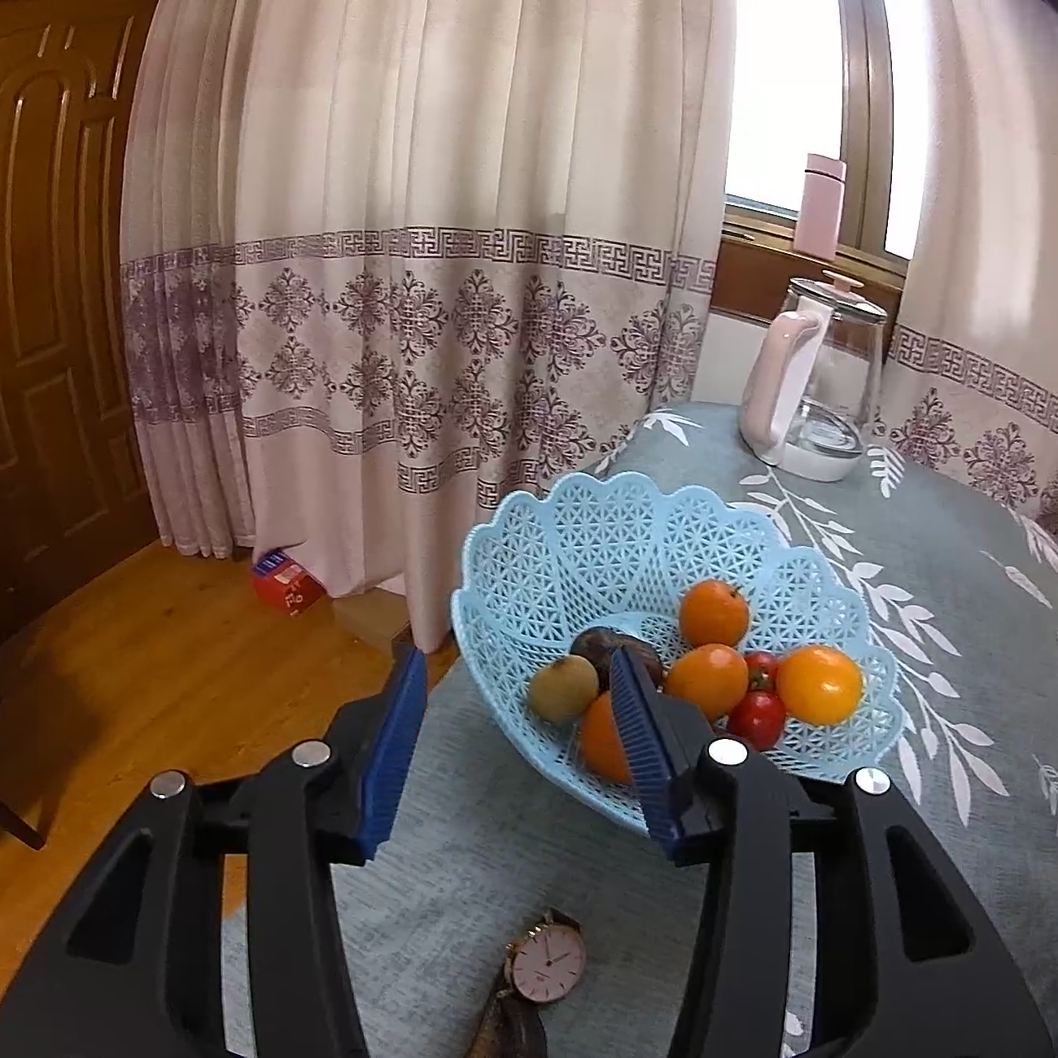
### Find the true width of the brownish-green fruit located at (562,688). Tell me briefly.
Roughly 2.9 centimetres.

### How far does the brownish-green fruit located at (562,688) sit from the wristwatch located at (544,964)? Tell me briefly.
Estimated: 10.6 centimetres.

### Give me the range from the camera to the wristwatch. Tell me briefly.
Depth: 12.0 centimetres.

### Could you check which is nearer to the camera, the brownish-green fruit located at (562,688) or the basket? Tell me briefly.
Going with the brownish-green fruit.

